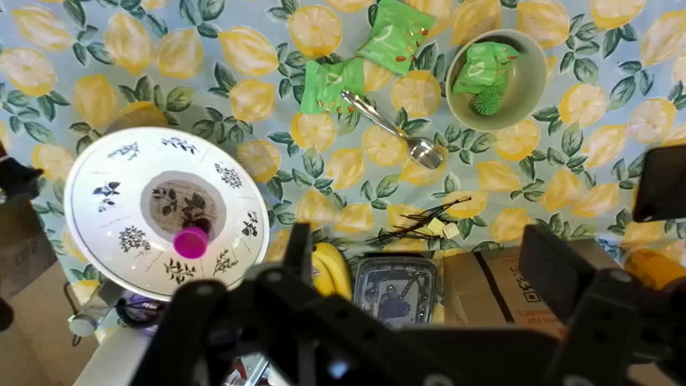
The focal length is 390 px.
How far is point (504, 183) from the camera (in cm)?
70.3
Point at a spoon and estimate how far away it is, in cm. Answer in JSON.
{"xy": [388, 126], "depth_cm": 65.2}
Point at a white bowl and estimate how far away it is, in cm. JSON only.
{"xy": [126, 220], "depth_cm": 70.2}
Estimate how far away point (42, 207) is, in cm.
71.1
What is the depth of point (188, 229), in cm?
68.8
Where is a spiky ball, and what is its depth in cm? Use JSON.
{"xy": [487, 102], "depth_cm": 60.5}
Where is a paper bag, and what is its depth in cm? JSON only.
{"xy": [466, 290], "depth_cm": 67.7}
